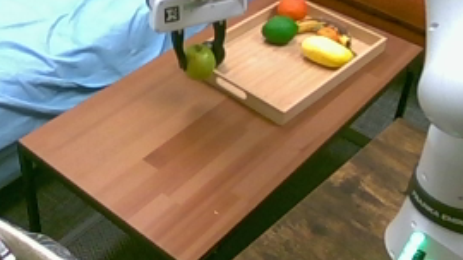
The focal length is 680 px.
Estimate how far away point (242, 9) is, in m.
1.371
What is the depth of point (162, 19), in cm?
131.6
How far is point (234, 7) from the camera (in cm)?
136.3
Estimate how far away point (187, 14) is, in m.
1.332
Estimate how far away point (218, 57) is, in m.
1.408
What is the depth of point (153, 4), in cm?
131.1
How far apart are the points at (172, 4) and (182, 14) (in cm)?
3.3
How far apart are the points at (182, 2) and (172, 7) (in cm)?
2.2
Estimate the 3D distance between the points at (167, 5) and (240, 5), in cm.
16.0
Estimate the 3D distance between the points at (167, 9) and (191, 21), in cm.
6.0
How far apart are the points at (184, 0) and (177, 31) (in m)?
0.067
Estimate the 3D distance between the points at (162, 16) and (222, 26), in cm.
14.0
